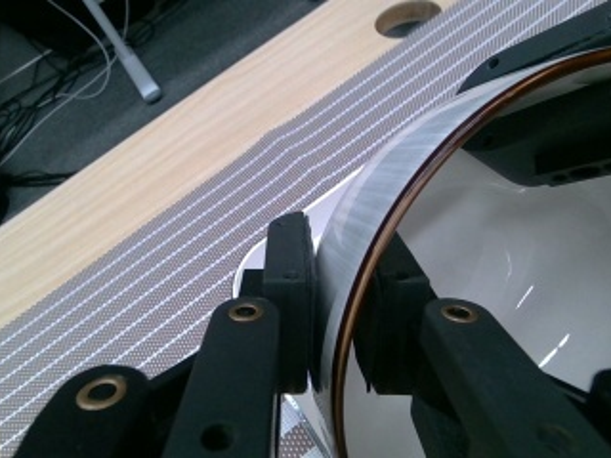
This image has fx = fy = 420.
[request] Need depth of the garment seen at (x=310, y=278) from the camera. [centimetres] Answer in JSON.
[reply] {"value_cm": null}
[request] Does the photo show a bowl? Answer in JSON.
[reply] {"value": true}
